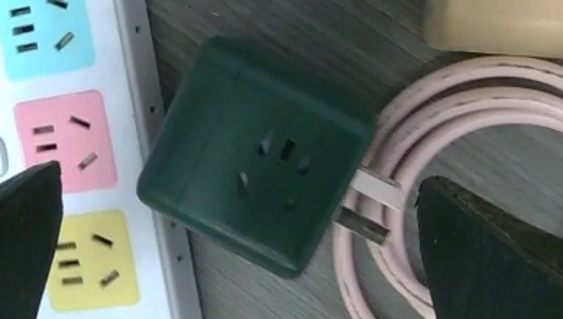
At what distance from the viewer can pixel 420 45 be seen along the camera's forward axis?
8.87 inches

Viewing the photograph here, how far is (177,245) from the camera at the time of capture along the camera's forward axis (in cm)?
22.9

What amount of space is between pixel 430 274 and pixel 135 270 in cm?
11.4

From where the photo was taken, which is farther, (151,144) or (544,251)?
(151,144)

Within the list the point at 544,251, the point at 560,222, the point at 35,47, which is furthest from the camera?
the point at 560,222

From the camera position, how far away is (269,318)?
0.247 m

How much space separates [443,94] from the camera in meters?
0.224

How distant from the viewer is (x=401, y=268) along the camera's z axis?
229 mm

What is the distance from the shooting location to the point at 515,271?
9.7 centimetres

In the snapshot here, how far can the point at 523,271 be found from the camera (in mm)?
95

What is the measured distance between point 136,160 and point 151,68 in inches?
1.41

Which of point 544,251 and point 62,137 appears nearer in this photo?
point 544,251

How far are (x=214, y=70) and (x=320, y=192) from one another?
46mm

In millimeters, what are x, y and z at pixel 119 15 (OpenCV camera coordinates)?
(-55, -49, 206)

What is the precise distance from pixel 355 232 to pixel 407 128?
0.041m

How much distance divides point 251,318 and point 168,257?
1.90 inches

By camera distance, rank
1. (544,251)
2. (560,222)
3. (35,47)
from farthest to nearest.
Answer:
(560,222) > (35,47) > (544,251)

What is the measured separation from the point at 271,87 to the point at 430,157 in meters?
0.075

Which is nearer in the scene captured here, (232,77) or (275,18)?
(232,77)

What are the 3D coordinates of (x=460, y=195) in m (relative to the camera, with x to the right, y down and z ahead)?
(0.036, 0.007, 0.129)

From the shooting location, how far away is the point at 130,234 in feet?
0.710

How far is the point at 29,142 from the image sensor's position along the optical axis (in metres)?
0.215

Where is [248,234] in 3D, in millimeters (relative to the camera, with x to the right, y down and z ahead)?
(-10, 21, 183)
